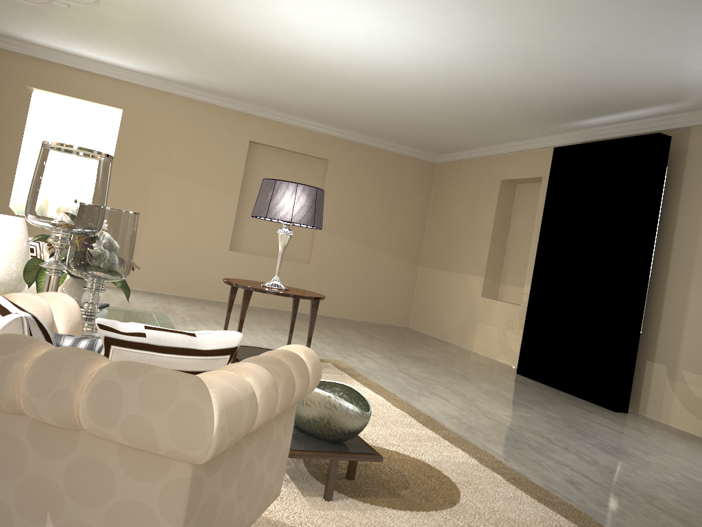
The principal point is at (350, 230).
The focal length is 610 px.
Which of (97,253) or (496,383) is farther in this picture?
(496,383)

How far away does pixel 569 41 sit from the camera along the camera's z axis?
3813 mm

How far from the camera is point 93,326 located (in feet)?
7.54

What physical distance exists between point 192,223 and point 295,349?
5.81 meters

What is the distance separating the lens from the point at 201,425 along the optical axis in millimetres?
931

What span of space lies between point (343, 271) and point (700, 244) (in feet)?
14.0

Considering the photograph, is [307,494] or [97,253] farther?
[97,253]

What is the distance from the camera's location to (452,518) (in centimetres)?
199

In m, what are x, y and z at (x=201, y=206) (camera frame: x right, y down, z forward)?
(-1.74, -0.28, 7.06)

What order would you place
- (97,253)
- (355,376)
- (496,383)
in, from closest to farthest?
(97,253)
(355,376)
(496,383)

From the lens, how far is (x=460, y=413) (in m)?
3.58

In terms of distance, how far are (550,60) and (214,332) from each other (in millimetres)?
3655

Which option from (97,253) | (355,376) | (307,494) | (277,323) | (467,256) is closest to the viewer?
(307,494)

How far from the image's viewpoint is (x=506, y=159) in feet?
22.3

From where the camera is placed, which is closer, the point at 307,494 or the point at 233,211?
the point at 307,494

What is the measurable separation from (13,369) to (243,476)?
0.48 meters

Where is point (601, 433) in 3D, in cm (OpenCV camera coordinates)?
(154, 124, 373)

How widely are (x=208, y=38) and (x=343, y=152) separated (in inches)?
116

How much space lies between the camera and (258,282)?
4.17 metres

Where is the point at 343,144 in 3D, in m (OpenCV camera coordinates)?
(-0.09, -1.10, 7.71)

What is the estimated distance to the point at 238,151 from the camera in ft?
23.6

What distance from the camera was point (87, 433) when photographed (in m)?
1.03

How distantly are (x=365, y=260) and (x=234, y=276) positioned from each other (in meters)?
1.71
